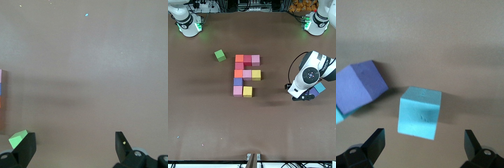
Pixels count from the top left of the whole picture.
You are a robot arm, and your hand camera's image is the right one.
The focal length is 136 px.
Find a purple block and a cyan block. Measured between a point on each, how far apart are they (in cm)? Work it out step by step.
Purple block: at (355, 85), depth ≈ 19.5 cm
Cyan block: at (420, 112), depth ≈ 19.8 cm
Difference across the image ≈ 10.1 cm
Depth difference = 19.8 - 19.5 = 0.3 cm
Distance = sqrt(difference across the image^2 + depth difference^2) = sqrt(10.1^2 + 0.3^2) = 10.1 cm
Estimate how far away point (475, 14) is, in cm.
20.5
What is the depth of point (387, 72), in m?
0.247
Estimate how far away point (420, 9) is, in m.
0.210
